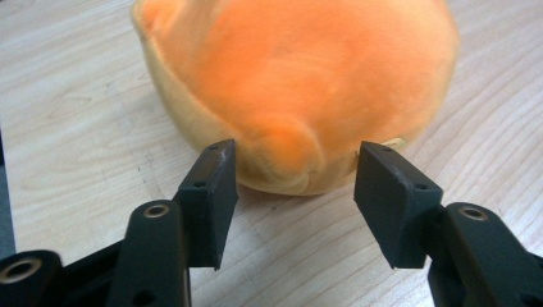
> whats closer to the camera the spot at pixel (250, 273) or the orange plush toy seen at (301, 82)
orange plush toy seen at (301, 82)
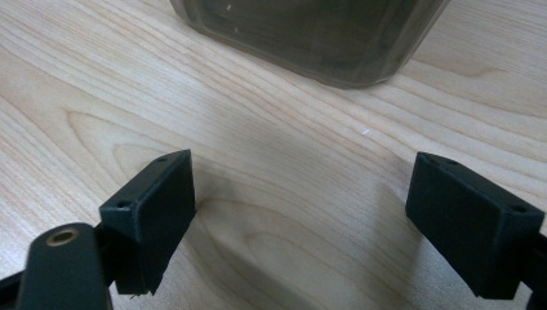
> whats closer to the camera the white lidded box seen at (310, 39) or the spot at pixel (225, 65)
white lidded box seen at (310, 39)
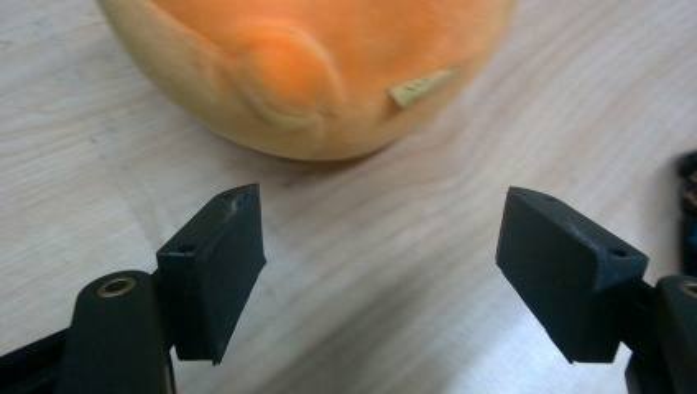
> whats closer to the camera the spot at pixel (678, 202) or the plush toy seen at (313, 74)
plush toy seen at (313, 74)
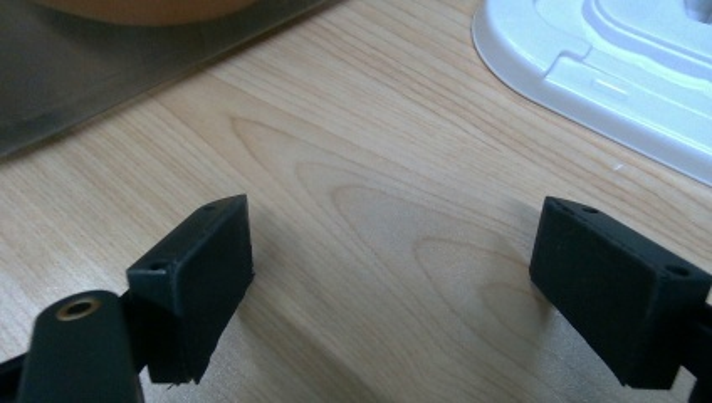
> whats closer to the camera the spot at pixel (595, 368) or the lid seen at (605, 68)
spot at pixel (595, 368)
